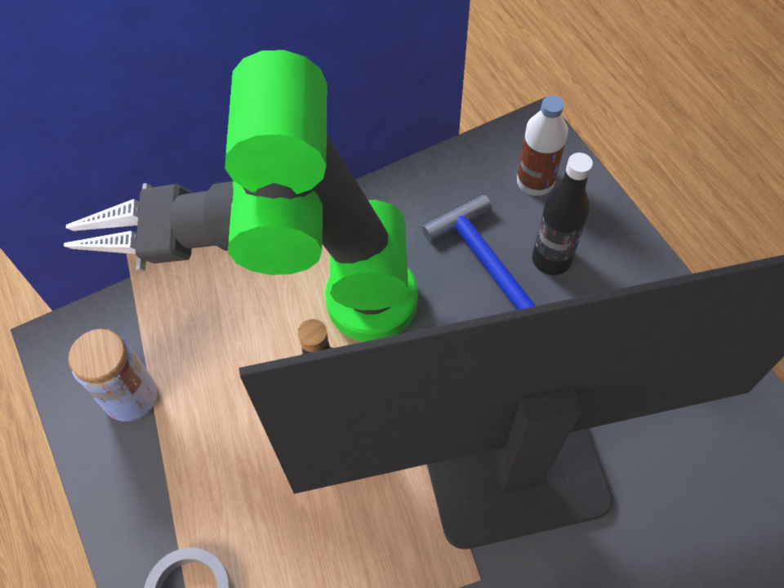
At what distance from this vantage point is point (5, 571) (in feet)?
5.713

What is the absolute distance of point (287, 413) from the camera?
722mm

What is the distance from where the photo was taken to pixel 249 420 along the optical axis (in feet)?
3.644

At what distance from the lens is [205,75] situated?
1.347m

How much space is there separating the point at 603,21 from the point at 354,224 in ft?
6.027

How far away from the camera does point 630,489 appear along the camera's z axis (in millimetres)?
1058

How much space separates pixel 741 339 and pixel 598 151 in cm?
151.9

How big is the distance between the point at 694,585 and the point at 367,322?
532mm

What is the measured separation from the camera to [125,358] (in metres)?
1.007

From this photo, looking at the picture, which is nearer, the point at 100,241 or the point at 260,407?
the point at 260,407

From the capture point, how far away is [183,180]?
152.4 cm

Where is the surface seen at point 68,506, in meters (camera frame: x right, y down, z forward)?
(-0.715, 0.470, 1.805)

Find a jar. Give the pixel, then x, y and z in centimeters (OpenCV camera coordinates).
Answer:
(113,375), at (-34.0, 9.9, 99.7)

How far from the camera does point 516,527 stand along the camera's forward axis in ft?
3.364

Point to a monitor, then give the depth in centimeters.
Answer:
(519,395), 81.5 centimeters

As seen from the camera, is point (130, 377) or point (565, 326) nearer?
point (565, 326)

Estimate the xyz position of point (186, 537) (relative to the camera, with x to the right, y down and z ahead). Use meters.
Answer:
(-0.260, 0.309, 1.036)

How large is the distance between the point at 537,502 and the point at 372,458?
0.891 ft
